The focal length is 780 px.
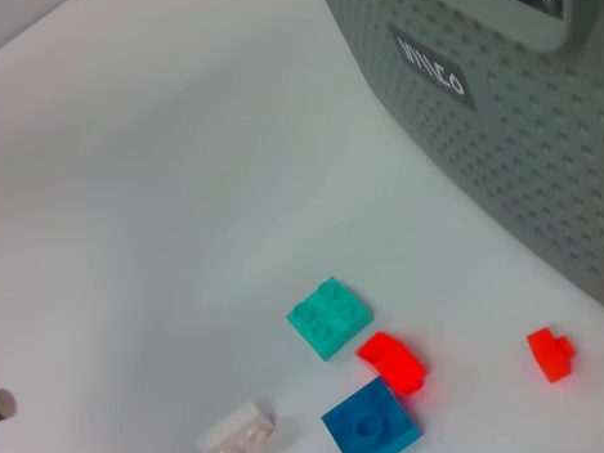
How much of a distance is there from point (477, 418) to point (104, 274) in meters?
0.258

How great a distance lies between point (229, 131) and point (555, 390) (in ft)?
0.930

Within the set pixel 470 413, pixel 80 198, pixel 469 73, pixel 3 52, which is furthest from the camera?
pixel 3 52

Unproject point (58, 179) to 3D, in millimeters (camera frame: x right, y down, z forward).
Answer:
(-172, -33, 569)

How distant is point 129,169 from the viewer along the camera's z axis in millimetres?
538

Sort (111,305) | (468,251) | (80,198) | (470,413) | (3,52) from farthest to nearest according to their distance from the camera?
(3,52), (80,198), (111,305), (468,251), (470,413)

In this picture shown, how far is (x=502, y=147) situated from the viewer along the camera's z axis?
0.287 meters

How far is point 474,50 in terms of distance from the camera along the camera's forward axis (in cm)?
25.6

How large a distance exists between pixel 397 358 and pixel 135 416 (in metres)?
0.148

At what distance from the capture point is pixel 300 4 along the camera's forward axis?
56.9 centimetres

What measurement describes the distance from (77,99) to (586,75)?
49.2 cm

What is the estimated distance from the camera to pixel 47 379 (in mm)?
448

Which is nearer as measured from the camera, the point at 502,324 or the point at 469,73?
the point at 469,73

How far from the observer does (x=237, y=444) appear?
35.8 centimetres

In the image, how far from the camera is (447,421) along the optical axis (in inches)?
12.71

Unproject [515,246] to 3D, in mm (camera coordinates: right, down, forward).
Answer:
(100, 9, 361)

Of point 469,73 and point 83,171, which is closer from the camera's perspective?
point 469,73

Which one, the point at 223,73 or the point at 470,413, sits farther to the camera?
the point at 223,73

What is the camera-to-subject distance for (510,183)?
306mm

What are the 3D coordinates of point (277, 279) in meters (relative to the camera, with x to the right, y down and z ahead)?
(-0.013, 0.029, 0.415)

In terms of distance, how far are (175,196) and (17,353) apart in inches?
5.22

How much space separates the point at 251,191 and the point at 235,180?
18mm

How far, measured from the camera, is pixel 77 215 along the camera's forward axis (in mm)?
532
